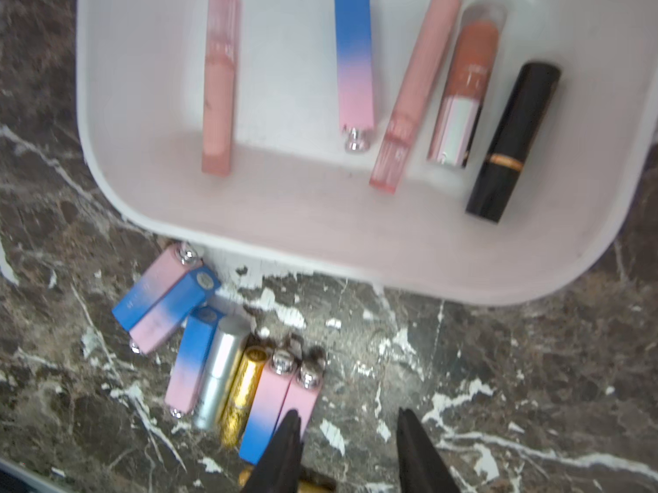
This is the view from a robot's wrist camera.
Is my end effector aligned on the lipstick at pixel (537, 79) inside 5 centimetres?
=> no
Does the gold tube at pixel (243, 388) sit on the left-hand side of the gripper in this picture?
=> yes
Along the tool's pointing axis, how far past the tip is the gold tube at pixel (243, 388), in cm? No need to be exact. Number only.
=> 8
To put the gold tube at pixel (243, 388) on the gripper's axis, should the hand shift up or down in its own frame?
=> down
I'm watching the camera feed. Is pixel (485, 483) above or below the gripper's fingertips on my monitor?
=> below
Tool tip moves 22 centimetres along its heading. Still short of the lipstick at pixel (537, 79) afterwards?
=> no
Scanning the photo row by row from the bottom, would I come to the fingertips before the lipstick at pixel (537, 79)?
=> yes
